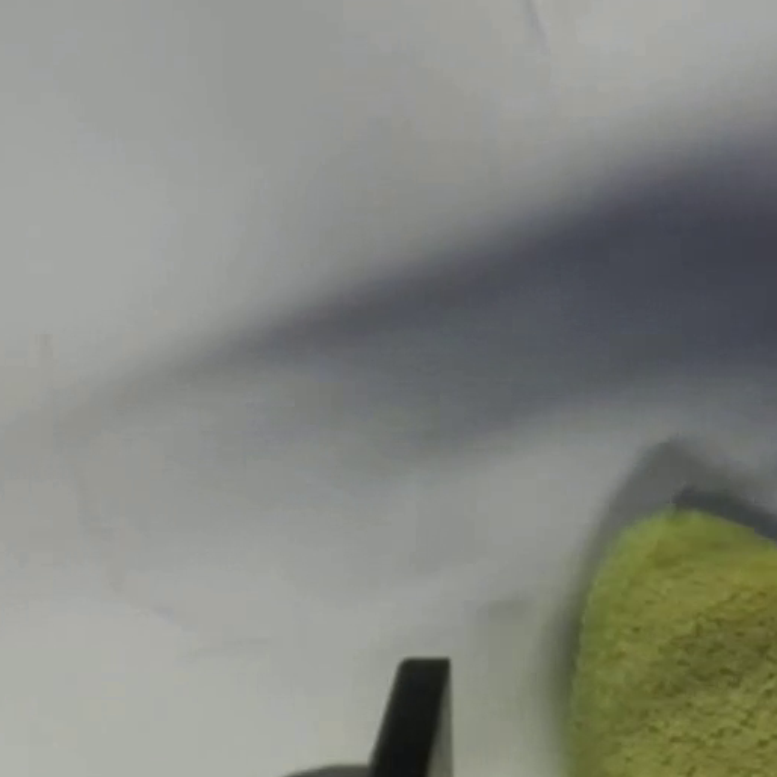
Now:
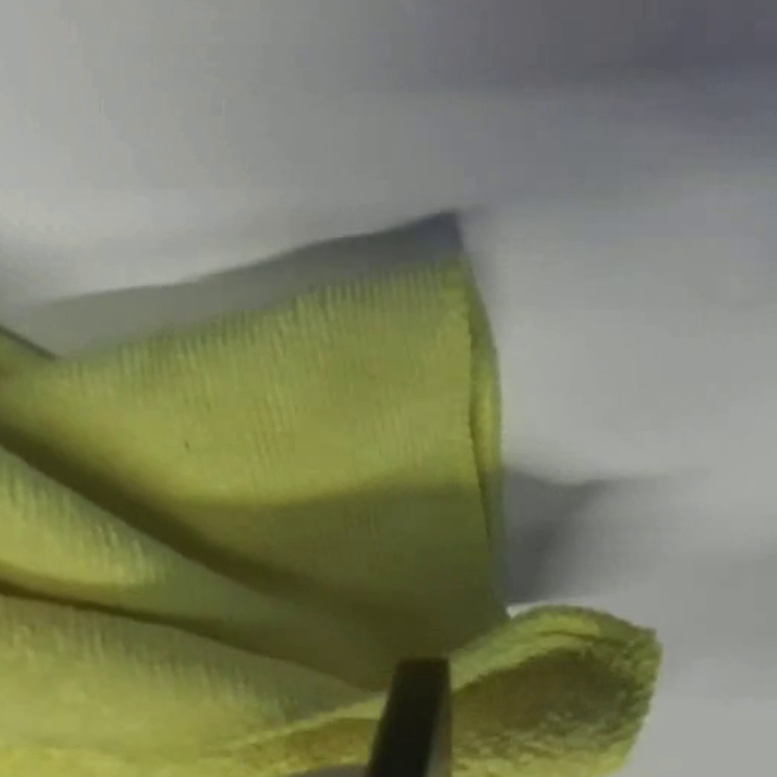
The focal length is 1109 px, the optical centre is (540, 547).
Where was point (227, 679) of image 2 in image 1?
out of view
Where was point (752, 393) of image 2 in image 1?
out of view
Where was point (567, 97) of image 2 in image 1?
out of view
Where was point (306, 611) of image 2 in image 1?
out of view
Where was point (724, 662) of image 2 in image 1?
out of view
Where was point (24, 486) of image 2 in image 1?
out of view
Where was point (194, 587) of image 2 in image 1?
out of view
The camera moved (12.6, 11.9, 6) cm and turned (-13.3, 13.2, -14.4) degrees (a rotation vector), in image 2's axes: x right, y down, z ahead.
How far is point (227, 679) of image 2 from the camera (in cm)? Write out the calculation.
Match in image 1: out of view, so can't triangulate
Depth by eye ≈ 19.6 cm
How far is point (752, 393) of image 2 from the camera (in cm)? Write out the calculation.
Match in image 1: out of view, so can't triangulate
Depth by eye ≈ 23.3 cm
